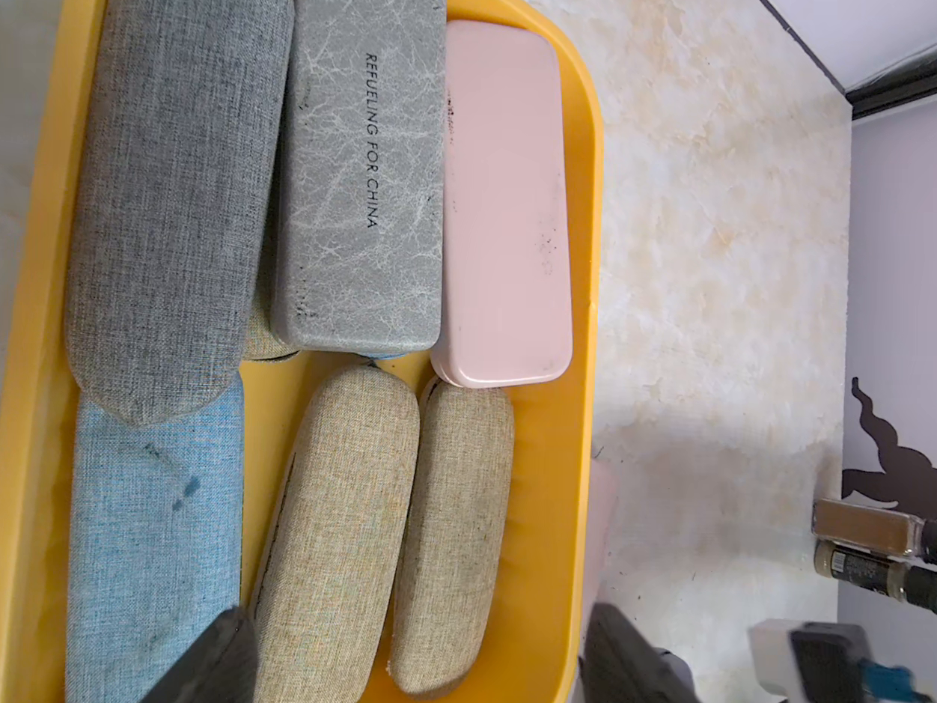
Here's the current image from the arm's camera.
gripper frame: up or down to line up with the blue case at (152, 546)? Down
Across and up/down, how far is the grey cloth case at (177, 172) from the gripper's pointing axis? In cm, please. Left 7.3 cm / up 6.5 cm
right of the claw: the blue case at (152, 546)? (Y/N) N
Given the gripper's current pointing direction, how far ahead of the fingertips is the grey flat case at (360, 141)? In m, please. 0.150 m
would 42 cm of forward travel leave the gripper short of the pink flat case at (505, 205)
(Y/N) N
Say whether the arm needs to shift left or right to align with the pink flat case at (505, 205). Right
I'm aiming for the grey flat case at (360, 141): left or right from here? Left
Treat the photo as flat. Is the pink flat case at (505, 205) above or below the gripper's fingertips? Above
